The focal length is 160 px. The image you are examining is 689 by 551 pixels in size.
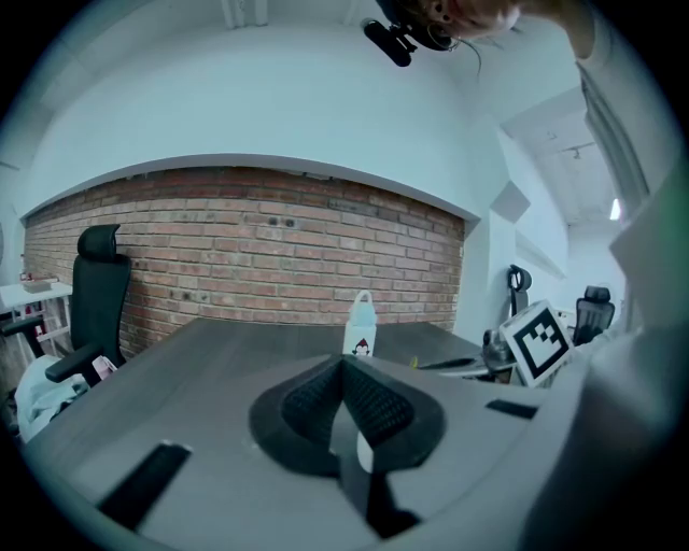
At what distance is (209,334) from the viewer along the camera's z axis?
0.464 metres

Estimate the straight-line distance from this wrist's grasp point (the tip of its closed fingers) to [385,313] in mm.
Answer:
744

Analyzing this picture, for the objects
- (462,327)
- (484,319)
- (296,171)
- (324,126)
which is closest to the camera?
(324,126)

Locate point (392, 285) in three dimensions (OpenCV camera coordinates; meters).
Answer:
(0.244, 0.056, 0.811)

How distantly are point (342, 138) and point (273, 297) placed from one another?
0.737 meters

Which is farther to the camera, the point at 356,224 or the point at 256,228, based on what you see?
the point at 356,224

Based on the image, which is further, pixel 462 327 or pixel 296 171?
pixel 462 327

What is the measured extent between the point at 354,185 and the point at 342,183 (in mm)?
59

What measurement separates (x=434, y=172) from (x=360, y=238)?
52.2 centimetres

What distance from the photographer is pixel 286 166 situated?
1.875 ft

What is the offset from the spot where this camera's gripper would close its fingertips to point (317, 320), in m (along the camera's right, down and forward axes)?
(-0.134, 0.154, 0.609)

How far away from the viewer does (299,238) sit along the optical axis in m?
0.680

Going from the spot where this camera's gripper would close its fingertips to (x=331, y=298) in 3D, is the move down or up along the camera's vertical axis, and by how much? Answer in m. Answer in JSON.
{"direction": "down", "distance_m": 0.055}

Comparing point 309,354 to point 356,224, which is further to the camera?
point 356,224

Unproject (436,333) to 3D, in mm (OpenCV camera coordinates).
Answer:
(452, 287, 713)

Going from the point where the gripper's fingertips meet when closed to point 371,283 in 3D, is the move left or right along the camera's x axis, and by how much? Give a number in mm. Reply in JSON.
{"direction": "right", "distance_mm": 125}

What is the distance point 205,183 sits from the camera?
0.546m

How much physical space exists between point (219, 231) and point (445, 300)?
1.271 metres

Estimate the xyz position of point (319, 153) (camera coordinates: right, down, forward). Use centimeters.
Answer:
(-9.9, -47.2, 53.9)

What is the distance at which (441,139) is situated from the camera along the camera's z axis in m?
0.692

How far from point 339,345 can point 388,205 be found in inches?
27.43

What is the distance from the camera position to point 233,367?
33.4cm

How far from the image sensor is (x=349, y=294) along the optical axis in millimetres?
753

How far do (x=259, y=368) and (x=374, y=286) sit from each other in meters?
0.589

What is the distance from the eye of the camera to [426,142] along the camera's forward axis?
0.664m

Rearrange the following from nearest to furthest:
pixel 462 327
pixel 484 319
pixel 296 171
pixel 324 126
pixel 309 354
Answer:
pixel 309 354
pixel 324 126
pixel 296 171
pixel 484 319
pixel 462 327

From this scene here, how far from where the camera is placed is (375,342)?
588 millimetres
